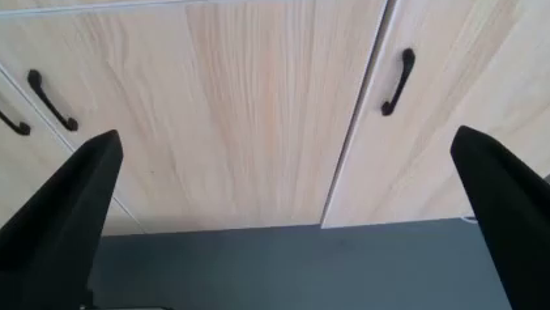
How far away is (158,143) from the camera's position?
68.8 centimetres

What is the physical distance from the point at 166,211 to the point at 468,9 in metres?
0.72

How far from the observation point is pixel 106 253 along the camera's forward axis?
1.05 metres

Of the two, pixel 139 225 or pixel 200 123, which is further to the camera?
pixel 139 225

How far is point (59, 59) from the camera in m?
0.49

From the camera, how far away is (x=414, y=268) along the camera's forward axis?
1.05 metres

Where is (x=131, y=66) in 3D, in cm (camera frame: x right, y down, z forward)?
(-17.5, -10.7, 51.6)

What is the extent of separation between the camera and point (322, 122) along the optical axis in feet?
2.20

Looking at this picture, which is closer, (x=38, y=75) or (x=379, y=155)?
(x=38, y=75)

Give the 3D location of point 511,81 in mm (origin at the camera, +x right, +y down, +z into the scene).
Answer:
(334, -103, 620)

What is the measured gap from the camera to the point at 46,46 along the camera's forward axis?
18.62 inches

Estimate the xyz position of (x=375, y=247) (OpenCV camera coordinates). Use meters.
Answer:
(0.249, 0.232, 1.075)

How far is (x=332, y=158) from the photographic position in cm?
78.8

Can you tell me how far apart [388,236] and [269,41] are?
735 millimetres

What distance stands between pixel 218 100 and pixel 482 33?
343mm

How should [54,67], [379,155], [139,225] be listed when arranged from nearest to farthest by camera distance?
[54,67]
[379,155]
[139,225]

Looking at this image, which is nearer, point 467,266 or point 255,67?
point 255,67

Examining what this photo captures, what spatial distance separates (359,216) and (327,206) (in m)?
0.13

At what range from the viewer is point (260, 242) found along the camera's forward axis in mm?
1076

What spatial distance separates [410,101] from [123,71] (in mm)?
404

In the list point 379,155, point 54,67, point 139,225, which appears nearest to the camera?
point 54,67

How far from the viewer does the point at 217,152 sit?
73.0cm

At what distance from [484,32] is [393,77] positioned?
0.12 metres
